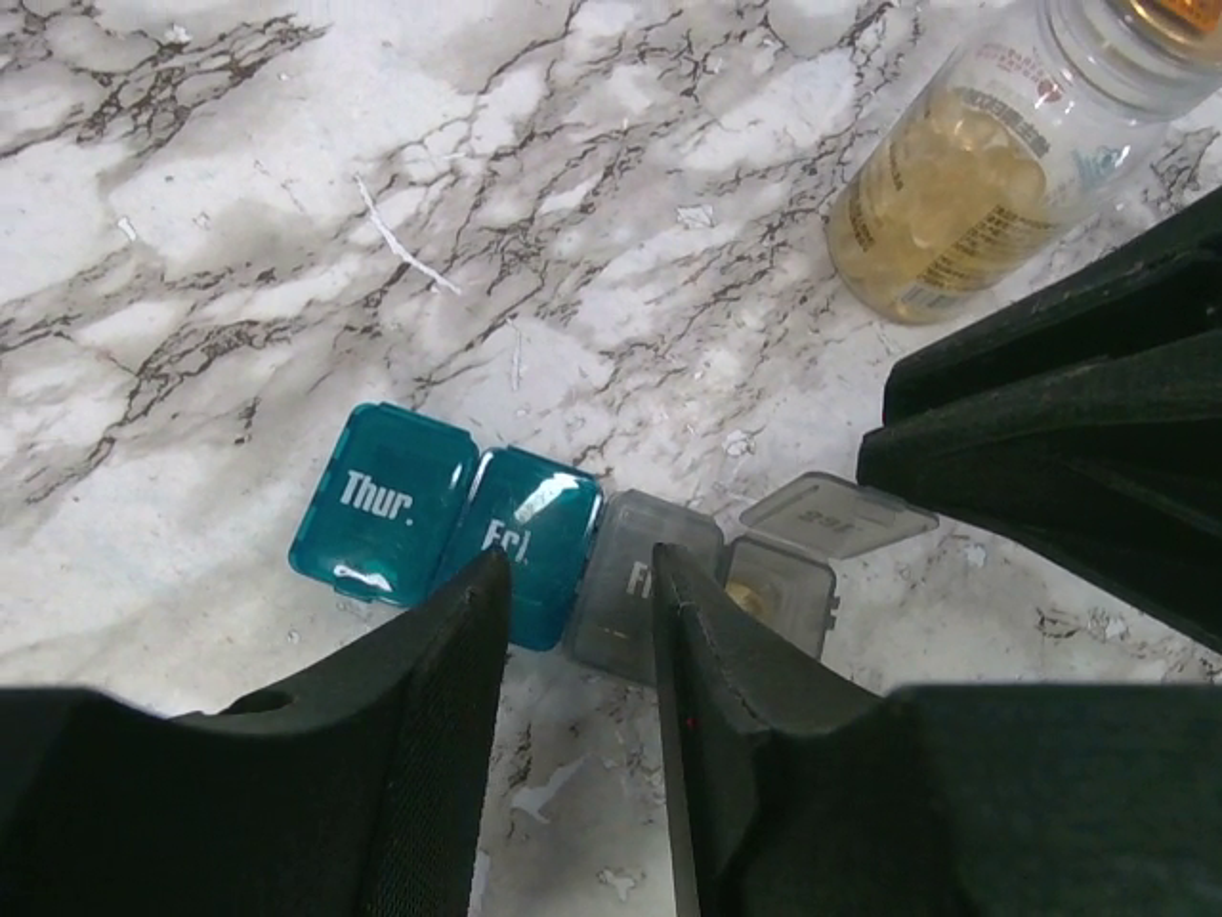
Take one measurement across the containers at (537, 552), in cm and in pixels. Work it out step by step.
Real span ≈ 2.8 cm
Edge pixels: (458, 523), (583, 570)
Span in the image = √((583 − 458)² + (570 − 523)²) = 134 px
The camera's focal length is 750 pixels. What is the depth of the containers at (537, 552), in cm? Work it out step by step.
Distance from the camera = focal length × real span / span in the image = 750 × 2.8 / 134 = 15.7 cm
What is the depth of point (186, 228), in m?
0.18
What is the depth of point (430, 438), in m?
0.16
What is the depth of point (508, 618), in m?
0.14
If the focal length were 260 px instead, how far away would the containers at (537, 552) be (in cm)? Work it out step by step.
Distance from the camera = focal length × real span / span in the image = 260 × 2.8 / 134 = 5.4 cm
